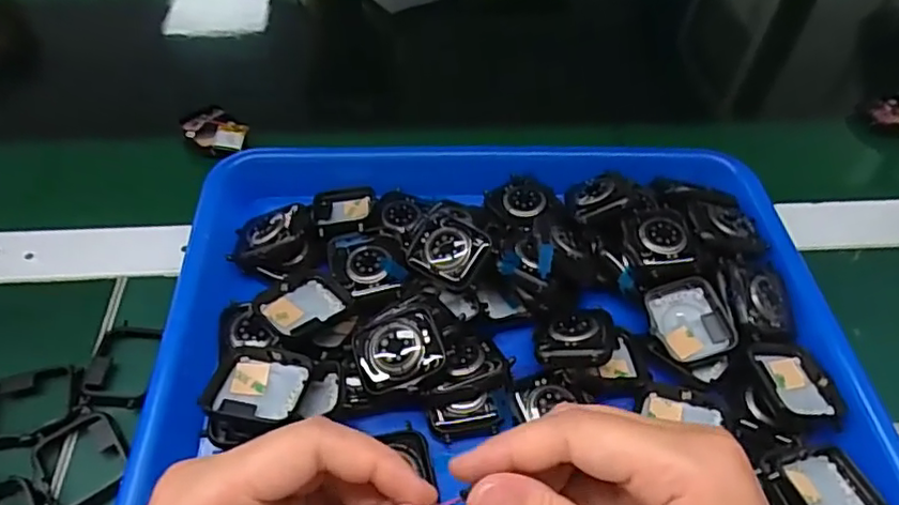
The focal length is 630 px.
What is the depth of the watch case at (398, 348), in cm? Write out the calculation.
Endpoints: (355, 362), (441, 334)
Physical size ~ 4.2 cm
Size in the image = sqrt((441 - 355)**2 + (362 - 334)**2) = 90 px
Distance from the camera = focal length * physical size / size in the image = 630 * 4.2 / 90 = 29.4 cm
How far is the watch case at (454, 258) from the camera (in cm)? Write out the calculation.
Endpoints: (413, 237), (479, 272)
Physical size ~ 3.8 cm
Size in the image = sqrt((479 - 413)**2 + (272 - 237)**2) = 75 px
Distance from the camera = focal length * physical size / size in the image = 630 * 3.8 / 75 = 31.9 cm
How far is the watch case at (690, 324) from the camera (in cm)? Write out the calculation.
Endpoints: (677, 280), (705, 359)
Physical size ~ 4.2 cm
Size in the image = sqrt((705 - 677)**2 + (359 - 280)**2) = 84 px
Distance from the camera = focal length * physical size / size in the image = 630 * 4.2 / 84 = 31.5 cm
